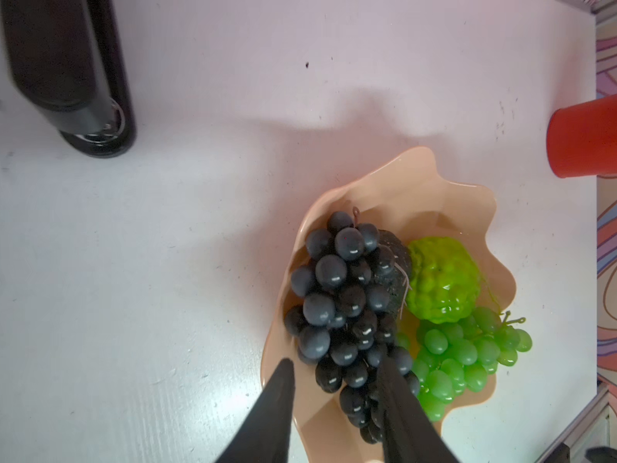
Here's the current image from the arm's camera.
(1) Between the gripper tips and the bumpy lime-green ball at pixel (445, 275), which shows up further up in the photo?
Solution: The bumpy lime-green ball at pixel (445, 275)
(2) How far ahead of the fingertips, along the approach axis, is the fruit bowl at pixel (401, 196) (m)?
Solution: 0.154 meters
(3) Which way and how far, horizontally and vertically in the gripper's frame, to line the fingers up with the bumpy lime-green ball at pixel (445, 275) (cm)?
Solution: Right 9.0 centimeters, down 3.7 centimeters
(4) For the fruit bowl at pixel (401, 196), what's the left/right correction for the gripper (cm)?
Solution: Right 6.1 centimeters
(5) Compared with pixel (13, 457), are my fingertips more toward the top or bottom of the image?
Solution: Top
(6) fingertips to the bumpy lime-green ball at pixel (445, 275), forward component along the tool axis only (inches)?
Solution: 4.2 inches
